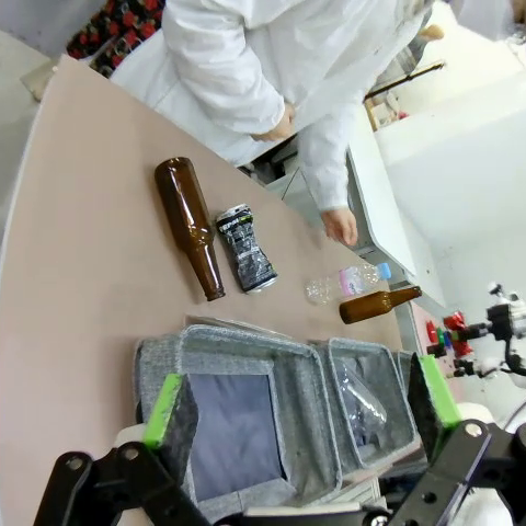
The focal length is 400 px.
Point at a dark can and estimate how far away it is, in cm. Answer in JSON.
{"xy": [246, 247], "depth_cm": 59.2}
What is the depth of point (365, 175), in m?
1.801
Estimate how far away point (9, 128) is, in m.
1.110
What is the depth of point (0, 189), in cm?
103.9
